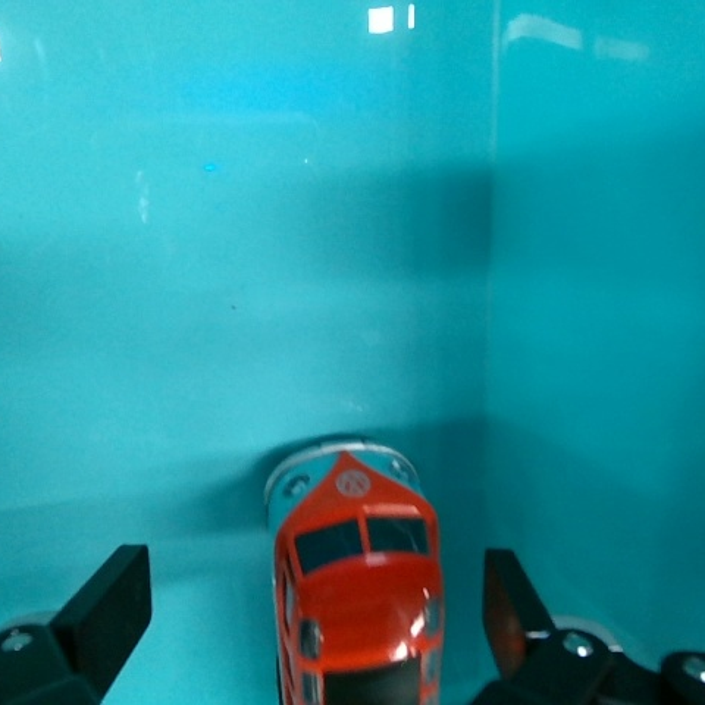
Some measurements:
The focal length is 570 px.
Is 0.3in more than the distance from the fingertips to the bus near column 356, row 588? no
